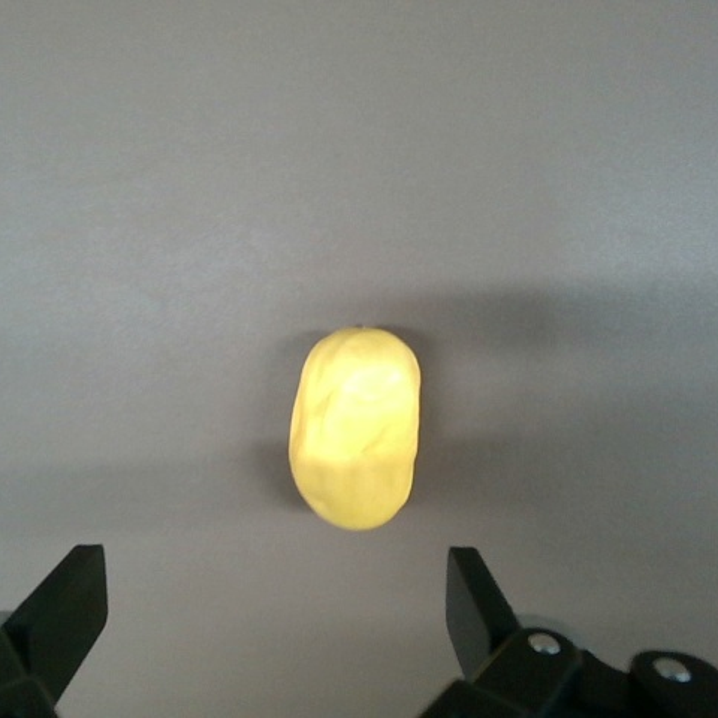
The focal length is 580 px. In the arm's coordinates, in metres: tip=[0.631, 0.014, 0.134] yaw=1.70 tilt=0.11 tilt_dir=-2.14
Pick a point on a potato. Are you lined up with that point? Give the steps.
Potato: at (355, 428)
Spot straight below the gripper: (305, 509)
Gap right in the picture ≈ 0.022 m
Gap up in the picture ≈ 0.035 m
Picture right, in the arm's axes = (cos(yaw), sin(yaw)) = (cos(1.70), sin(1.70)) = (-0.129, 0.992)
Picture up, in the arm's axes = (-sin(yaw), cos(yaw)) = (-0.992, -0.129)
Move = gap right × picture right + gap up × picture up = 0.022 × (-0.129, 0.992) + 0.035 × (-0.992, -0.129) = (-0.038, 0.017) m
Goal = tip + move = (0.631, 0.014) + (-0.038, 0.017) = (0.593, 0.031) m
Distance to move = √((-0.038)² + 0.017²) = 0.042 m
Lined up (within 0.02 m)? 0.042 ≥ 0.02, so no
